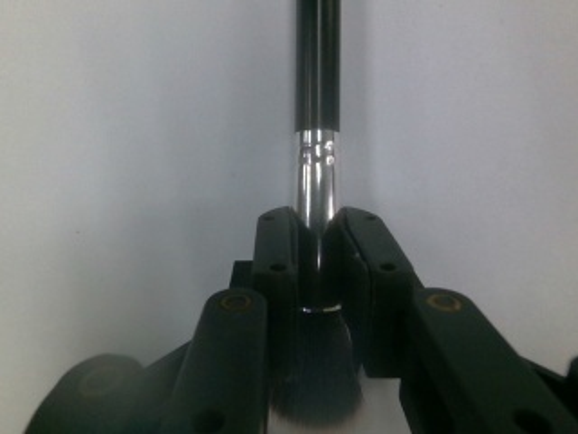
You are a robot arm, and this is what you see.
1. Estimate the real-world distance between the brush located at [316, 170] and point [141, 346]. In metres, please.
0.082 m
2. How far away from the viewer does the brush located at [316, 170] sit (metres)?
0.086 m
3. Which one's nearer, point [291, 275] or point [83, 279]?
point [291, 275]
4. For this image, determine the depth of point [454, 311]. In metres, please.
0.065 m
5. How far apart, point to point, are point [291, 275] and point [488, 216] (metres)?
0.071 m
6. Tell me whether point [141, 346] is closer to the camera than point [306, 167]. Reply YES or NO.
NO
7. How far away from the viewer does point [266, 205] sit (metres)?
0.118 m
